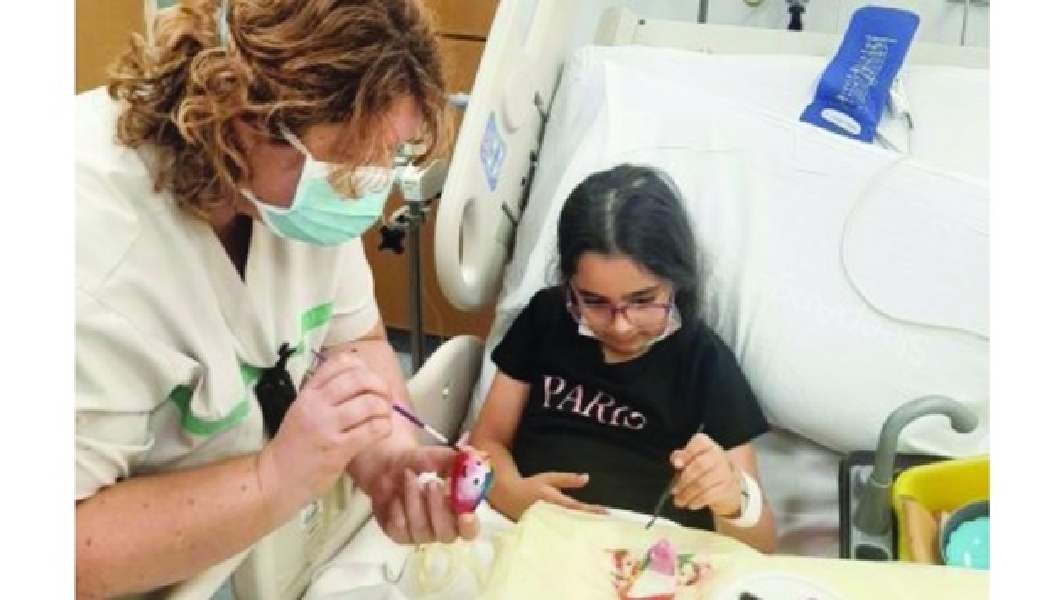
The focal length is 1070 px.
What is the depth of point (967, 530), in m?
1.20
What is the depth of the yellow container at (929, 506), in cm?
131.4
